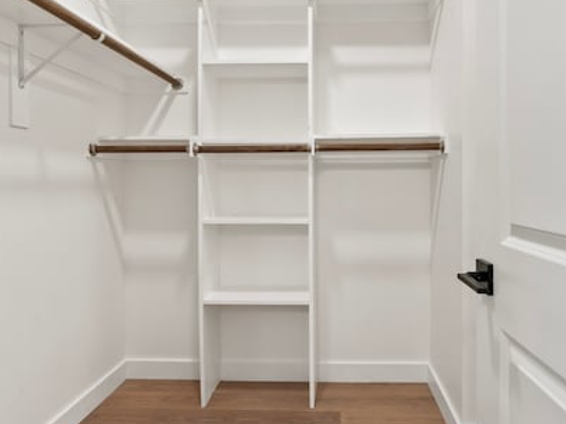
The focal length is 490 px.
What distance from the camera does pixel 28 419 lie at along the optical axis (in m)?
1.82

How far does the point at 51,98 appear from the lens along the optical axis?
189 cm

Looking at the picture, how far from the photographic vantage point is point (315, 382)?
2247mm

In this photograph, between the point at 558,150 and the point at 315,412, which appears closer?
the point at 558,150

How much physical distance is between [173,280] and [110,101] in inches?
36.3

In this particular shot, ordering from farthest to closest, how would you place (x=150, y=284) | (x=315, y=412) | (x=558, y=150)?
(x=150, y=284) → (x=315, y=412) → (x=558, y=150)

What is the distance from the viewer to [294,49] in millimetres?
2420

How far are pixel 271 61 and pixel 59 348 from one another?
4.73ft

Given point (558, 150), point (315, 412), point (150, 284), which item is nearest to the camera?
point (558, 150)

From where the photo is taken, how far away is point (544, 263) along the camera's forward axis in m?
0.70

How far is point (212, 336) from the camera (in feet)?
7.83

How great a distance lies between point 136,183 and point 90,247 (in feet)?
1.47

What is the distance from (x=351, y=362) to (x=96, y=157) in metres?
1.55

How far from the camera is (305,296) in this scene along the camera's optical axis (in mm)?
2260

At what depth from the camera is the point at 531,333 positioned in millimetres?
749

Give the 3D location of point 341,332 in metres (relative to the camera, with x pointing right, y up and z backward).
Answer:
(0.30, -0.60, -2.49)

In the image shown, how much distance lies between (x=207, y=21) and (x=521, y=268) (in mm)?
1908

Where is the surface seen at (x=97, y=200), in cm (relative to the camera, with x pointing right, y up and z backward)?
(-82, 6, -227)

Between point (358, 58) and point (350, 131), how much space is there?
37 cm

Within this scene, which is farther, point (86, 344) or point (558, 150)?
point (86, 344)

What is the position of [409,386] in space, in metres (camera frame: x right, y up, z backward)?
(0.62, -0.85, -2.39)

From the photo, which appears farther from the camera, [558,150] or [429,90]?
[429,90]

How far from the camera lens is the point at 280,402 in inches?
89.5
